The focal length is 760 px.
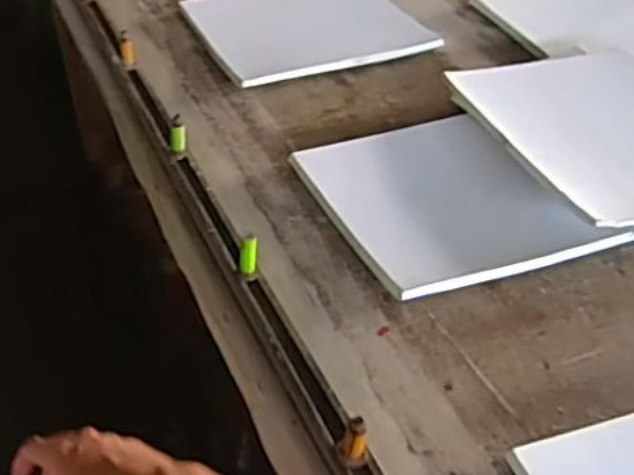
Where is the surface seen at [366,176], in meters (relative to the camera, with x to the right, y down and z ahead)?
(0.043, -0.062, 0.803)

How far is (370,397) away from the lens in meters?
0.656

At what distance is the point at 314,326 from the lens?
0.700 metres

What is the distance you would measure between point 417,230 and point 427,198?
0.034m

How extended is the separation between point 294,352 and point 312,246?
158 millimetres

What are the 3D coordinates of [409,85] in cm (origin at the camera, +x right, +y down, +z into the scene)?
(10.2, -18.2, 96.9)

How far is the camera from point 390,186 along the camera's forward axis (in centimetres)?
79.6

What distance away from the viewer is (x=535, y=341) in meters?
0.722

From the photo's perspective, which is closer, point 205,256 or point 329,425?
point 329,425

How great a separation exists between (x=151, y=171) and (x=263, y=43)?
28.8 centimetres

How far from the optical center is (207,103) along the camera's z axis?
91.5 cm

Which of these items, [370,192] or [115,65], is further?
[115,65]

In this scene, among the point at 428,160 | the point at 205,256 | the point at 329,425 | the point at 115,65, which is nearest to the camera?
the point at 329,425

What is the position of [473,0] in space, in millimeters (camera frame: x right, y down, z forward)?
(197, -319, 1110)

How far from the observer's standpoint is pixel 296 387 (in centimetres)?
61.5

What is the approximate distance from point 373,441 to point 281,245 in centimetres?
21.8

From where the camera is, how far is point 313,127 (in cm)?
90.7

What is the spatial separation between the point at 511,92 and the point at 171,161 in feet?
1.208

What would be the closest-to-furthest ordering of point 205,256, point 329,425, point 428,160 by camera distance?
1. point 329,425
2. point 205,256
3. point 428,160

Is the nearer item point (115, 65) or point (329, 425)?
point (329, 425)

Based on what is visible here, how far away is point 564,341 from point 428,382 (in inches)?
5.09

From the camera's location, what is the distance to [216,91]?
36.83 inches

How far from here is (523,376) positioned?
689 mm
